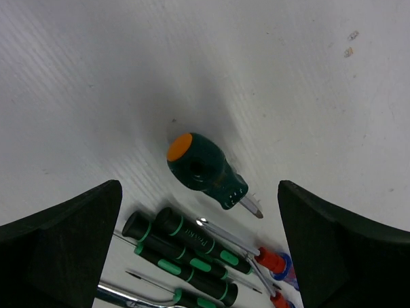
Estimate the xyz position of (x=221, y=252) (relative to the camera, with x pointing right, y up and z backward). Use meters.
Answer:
(0.013, -0.079, -0.211)

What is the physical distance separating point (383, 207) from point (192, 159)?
0.638ft

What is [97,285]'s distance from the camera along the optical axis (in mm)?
121

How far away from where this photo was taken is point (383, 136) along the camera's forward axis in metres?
0.214

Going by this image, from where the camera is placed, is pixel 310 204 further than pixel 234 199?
No

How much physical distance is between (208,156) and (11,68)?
0.126 metres

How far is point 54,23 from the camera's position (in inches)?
5.94

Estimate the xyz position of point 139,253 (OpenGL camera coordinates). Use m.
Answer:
(-0.050, -0.076, -0.201)

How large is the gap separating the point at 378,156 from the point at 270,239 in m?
0.115

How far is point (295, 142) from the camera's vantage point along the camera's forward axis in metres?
0.202

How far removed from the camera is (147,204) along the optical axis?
0.197m

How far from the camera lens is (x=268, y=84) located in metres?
0.184

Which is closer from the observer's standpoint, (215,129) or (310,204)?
(310,204)

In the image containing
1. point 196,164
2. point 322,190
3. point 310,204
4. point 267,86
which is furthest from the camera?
point 322,190

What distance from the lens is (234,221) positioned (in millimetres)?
216

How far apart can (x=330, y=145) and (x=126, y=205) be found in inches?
6.44

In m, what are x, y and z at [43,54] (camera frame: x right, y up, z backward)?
(-0.094, 0.058, -0.155)

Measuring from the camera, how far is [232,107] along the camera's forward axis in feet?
0.606

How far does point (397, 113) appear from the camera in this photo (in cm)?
21.0

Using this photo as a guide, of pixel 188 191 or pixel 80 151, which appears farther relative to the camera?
pixel 188 191

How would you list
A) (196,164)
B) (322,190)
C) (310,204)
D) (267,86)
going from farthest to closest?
1. (322,190)
2. (267,86)
3. (196,164)
4. (310,204)

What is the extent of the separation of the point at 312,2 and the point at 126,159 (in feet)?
0.531

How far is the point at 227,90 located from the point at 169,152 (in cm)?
5.8
